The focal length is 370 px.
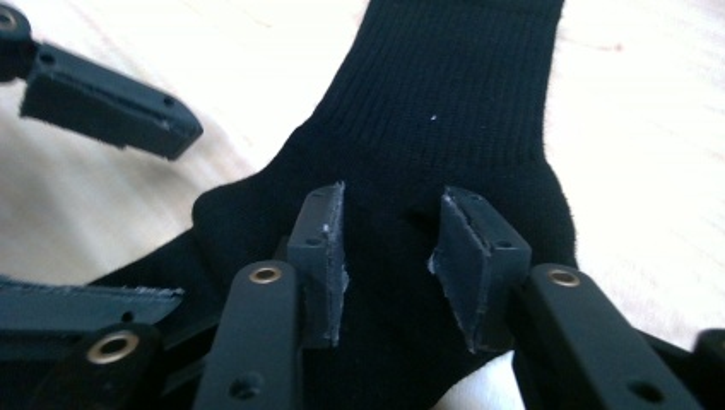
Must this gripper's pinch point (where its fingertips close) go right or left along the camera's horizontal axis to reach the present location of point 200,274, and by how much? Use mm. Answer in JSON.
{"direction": "left", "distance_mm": 50}

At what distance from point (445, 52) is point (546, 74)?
40 millimetres

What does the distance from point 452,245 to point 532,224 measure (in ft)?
0.097

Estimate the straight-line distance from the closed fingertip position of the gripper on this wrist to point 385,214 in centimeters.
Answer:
1.0

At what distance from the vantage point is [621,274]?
111 millimetres

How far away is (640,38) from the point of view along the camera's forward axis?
0.162 metres

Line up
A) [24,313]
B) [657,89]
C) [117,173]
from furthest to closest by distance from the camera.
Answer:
1. [657,89]
2. [117,173]
3. [24,313]

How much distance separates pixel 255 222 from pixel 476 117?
82 mm

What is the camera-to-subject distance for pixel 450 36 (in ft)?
0.513

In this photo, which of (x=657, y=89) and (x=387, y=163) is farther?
(x=657, y=89)

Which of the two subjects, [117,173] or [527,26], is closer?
[117,173]

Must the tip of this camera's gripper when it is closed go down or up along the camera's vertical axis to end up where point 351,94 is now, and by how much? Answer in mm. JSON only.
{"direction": "up", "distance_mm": 46}

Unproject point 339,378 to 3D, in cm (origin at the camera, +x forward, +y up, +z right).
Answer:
(8.5, -4.0, -0.5)

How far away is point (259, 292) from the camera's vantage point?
0.061 metres

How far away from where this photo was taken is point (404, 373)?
0.085m

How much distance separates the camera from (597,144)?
0.440 feet

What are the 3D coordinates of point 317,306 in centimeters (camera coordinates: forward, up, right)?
(7.2, -2.0, -0.9)

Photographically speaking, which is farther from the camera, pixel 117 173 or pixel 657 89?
pixel 657 89

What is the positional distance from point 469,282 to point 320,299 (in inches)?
1.20

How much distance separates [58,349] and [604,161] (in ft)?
0.540

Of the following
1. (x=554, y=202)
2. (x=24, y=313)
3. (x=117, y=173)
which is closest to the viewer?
(x=24, y=313)

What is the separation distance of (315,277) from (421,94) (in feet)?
0.296

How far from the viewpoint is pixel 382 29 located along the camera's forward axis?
0.522 feet

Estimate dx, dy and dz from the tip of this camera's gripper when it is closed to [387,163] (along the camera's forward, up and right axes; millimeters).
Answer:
(3, 19, -1)

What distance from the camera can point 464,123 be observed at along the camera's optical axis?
12.7 cm

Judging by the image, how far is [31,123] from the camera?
5.40 inches

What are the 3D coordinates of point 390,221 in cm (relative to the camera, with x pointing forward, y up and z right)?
(10.3, -0.5, 0.8)
